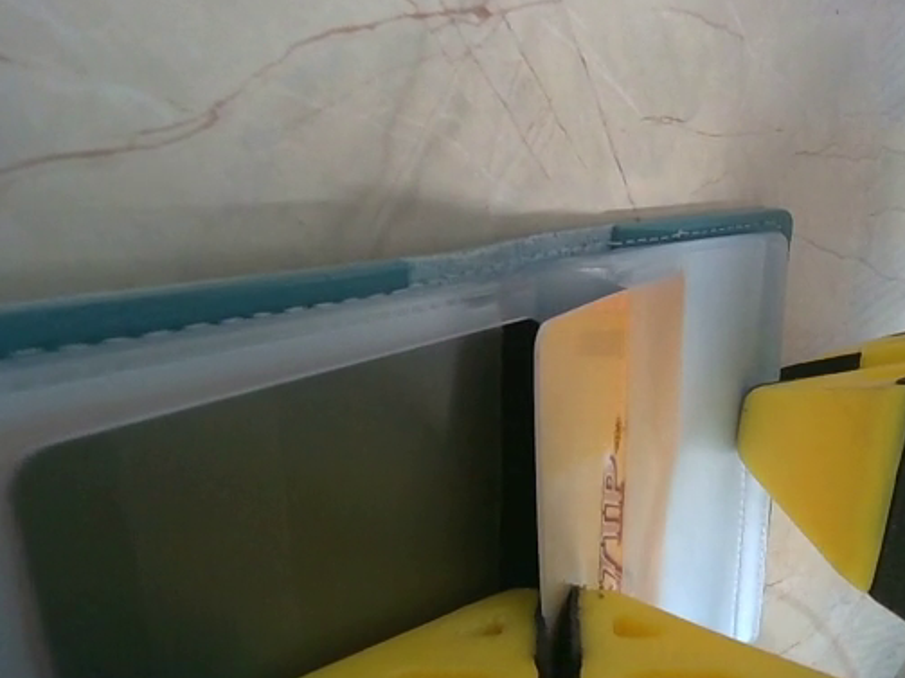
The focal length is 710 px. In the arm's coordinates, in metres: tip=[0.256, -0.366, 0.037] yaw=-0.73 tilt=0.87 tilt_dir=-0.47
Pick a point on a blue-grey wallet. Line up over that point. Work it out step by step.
Blue-grey wallet: at (206, 303)
Spot straight below the gripper: (485, 588)
Error right in the picture: about -0.033 m
Error up in the picture: about 0.046 m
Picture right, in the arm's axes = (cos(yaw), sin(yaw)) = (cos(-0.73), sin(-0.73)) = (0.745, -0.667)
Picture up, in the arm's axes = (-sin(yaw), cos(yaw)) = (0.667, 0.745)
Move = error right * picture right + error up * picture up = -0.033 * (0.745, -0.667) + 0.046 * (0.667, 0.745) = (0.006, 0.056) m
New position = tip + move = (0.256, -0.366) + (0.006, 0.056) = (0.262, -0.310) m
Distance to move = sqrt(0.006^2 + 0.056^2) = 0.056 m
Lined up already (within 0.02 m)? 0.056 >= 0.02, so no
